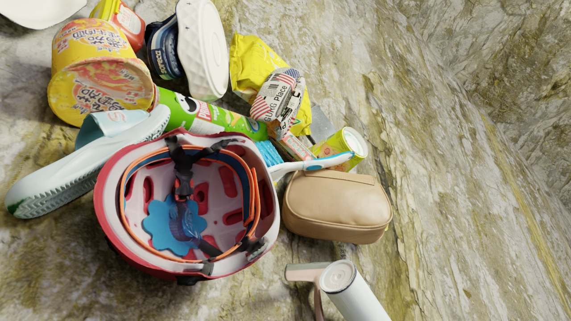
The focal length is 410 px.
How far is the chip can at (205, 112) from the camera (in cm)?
73.2
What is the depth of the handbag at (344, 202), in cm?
79.6
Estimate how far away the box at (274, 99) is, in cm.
80.2
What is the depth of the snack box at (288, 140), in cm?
85.4
